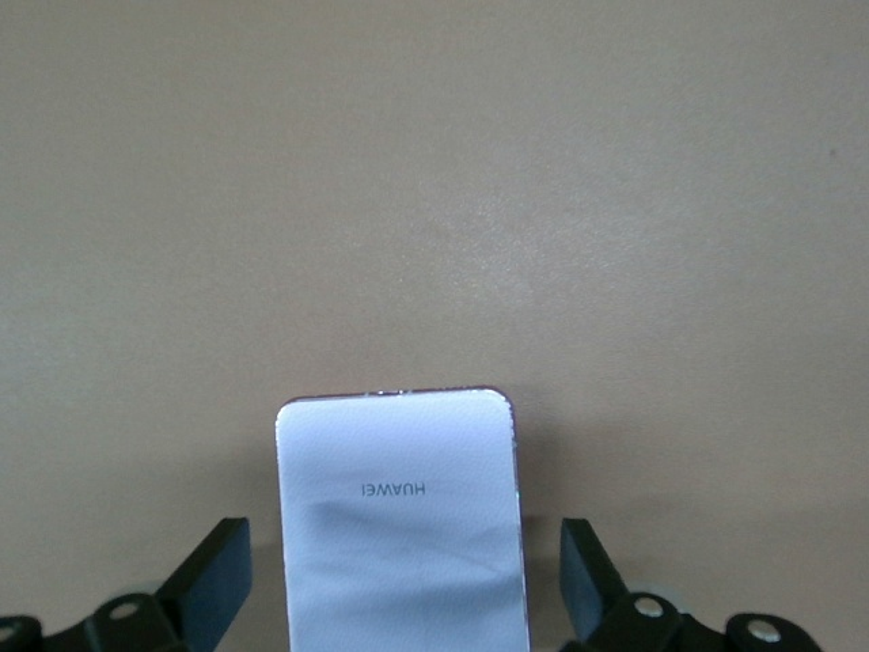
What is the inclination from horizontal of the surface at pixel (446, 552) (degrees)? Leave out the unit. 2
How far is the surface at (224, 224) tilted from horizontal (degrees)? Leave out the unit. 0
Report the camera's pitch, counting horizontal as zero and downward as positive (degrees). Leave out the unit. 85
